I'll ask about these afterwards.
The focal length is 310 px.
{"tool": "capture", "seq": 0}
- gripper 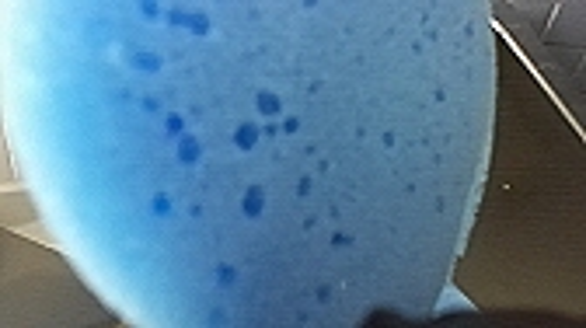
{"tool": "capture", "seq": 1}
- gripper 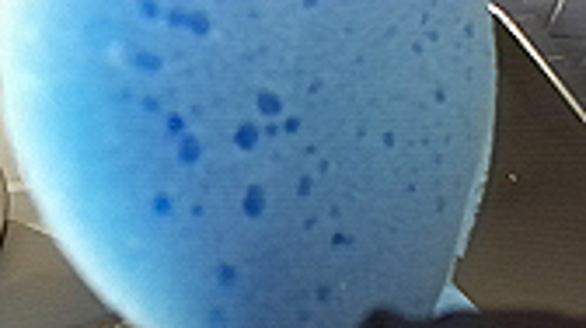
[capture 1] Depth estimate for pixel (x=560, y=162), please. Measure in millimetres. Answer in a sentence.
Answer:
Pixel (x=560, y=162) appears at a camera distance of 197 mm.
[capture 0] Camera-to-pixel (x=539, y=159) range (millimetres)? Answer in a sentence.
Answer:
The distance between the lens and pixel (x=539, y=159) is 200 mm.
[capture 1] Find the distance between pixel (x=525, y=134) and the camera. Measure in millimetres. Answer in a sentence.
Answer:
The distance between the lens and pixel (x=525, y=134) is 203 mm.
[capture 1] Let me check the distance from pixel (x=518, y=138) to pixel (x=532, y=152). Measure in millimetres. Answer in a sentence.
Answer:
The vector from pixel (x=518, y=138) to pixel (x=532, y=152) has a length of 13 mm.
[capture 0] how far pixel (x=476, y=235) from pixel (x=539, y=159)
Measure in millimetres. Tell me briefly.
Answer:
Straight-line distance, pixel (x=476, y=235) to pixel (x=539, y=159): 68 mm.
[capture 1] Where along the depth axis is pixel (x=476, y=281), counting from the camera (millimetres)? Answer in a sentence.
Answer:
In camera coordinates, pixel (x=476, y=281) has a depth of 235 mm.
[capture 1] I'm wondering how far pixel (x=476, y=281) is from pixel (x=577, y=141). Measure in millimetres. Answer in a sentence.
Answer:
The distance from pixel (x=577, y=141) to pixel (x=476, y=281) is 119 mm.
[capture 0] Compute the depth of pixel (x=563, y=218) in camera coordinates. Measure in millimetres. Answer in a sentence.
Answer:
The distance from the camera to pixel (x=563, y=218) is 201 mm.
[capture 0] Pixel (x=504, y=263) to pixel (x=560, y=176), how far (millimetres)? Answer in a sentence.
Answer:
The real-world distance between pixel (x=504, y=263) and pixel (x=560, y=176) is approximately 72 mm.
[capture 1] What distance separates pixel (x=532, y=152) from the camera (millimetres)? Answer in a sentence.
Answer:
The range from the camera to pixel (x=532, y=152) is 203 mm.
